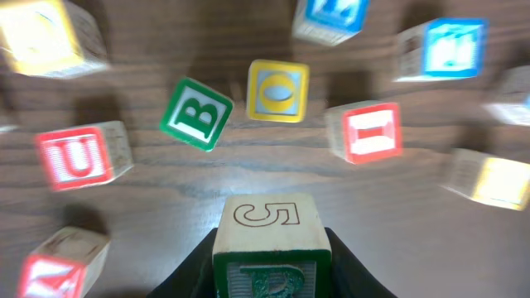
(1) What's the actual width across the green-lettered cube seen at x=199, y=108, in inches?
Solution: Roughly 1.1in.
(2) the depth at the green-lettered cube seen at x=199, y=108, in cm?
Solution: Roughly 13.6cm.
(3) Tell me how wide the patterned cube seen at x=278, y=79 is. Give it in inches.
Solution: Roughly 1.2in.
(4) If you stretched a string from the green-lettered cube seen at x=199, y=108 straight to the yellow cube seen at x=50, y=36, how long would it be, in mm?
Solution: Roughly 73mm.
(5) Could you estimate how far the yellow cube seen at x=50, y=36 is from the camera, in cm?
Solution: Roughly 12.1cm.
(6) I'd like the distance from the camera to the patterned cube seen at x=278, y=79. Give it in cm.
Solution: Roughly 13.7cm.
